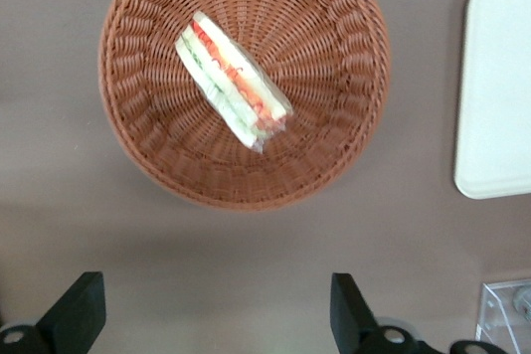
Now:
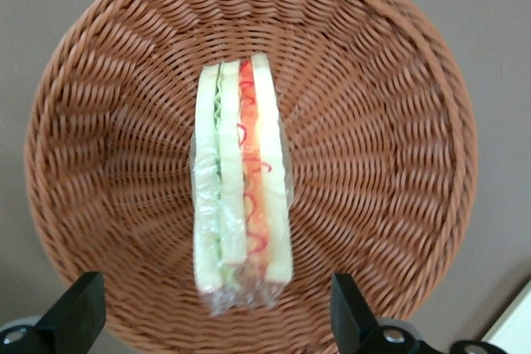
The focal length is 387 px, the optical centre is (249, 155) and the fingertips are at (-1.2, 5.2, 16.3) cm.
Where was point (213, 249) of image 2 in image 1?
[240, 124]
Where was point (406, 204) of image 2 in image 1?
[351, 61]
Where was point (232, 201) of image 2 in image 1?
[234, 97]
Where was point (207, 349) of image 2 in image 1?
[275, 190]
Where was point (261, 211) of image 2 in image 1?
[250, 91]
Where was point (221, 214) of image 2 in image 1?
[233, 107]
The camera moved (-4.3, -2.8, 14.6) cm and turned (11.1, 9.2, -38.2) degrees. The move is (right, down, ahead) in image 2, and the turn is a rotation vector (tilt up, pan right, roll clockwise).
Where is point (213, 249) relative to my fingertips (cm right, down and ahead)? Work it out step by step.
In image 1: (240, 124)
Lens distortion: small
Corrected for the turn = (240, 124) rotated by (-11.1, -9.2, 38.2) degrees = (179, 175)
Parallax in y = 175 - 249 = -74 px
Pixels from centre = 175 - 155 = 20 px
Depth = (focal length * move down - pixels from centre * move ahead) / parallax = (387 * (-2.8) - 20 * 14.6) / (-74) = (-1083.6 - 292) / (-74) = -1375.6 / (-74) = 18.6 cm
Right of the camera = (x - centre x) * depth / focal length = (213 - 249) * 18.6 / 387 = -1.7 cm
Down from the camera = (y - centre y) * depth / focal length = (249 - 155) * 18.6 / 387 = 4.5 cm
Offset = (right, down, depth) - fingertips = (-1.7, 4.5, 18.6) - (-1.2, 5.2, 16.3) = (-0.5, -0.7, 2.3) cm
If I closed now, would that point be between the fingertips? no
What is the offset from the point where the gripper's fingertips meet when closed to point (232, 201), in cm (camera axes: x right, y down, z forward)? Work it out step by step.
In image 1: (234, 97)
Lens distortion: small
Corrected for the turn = (234, 97) rotated by (-11.1, -9.2, 38.2) degrees = (191, 150)
Parallax in y = 150 - 201 = -51 px
Pixels from centre = 150 - 155 = -5 px
Depth = (focal length * move down - pixels from centre * move ahead) / parallax = (387 * (-2.8) - (-5) * 14.6) / (-51) = (-1083.6 - (-73)) / (-51) = -1010.6 / (-51) = 19.8 cm
Right of the camera = (x - centre x) * depth / focal length = (232 - 249) * 19.8 / 387 = -0.9 cm
Down from the camera = (y - centre y) * depth / focal length = (201 - 155) * 19.8 / 387 = 2.4 cm
Offset = (right, down, depth) - fingertips = (-0.9, 2.4, 19.8) - (-1.2, 5.2, 16.3) = (0.3, -2.8, 3.5) cm
If I closed now, would that point be between the fingertips? no
